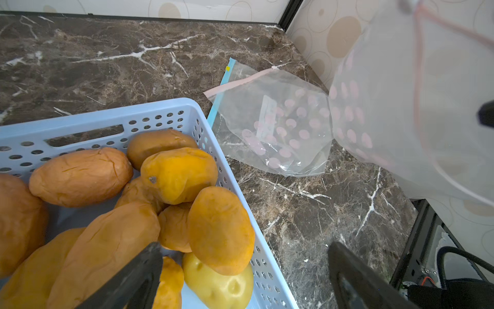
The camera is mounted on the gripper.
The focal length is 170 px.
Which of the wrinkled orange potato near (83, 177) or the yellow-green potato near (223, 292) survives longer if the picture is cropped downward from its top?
The yellow-green potato
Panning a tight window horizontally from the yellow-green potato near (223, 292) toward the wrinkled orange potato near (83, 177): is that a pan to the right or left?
Left
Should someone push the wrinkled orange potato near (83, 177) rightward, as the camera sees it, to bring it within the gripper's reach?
Yes
